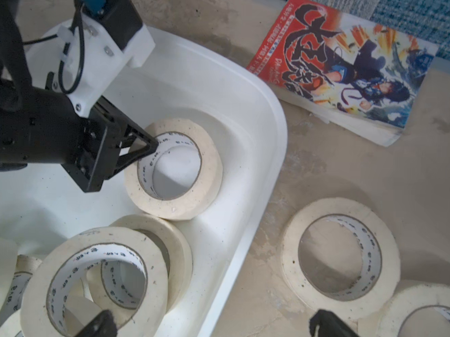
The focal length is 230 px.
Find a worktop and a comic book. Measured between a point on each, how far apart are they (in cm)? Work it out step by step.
Worktop: pixel (353, 164), depth ≈ 29.0 cm
Comic book: pixel (348, 60), depth ≈ 30.2 cm
Offset across the image ≈ 12.9 cm
Depth offset = 30.2 − 29.0 = 1.2 cm
Total distance = √(offset across the image² + depth offset²) = √(12.9² + 1.2²) = 13.0 cm
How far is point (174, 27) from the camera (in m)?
0.378
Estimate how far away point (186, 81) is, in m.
0.303
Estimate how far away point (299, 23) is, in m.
0.325
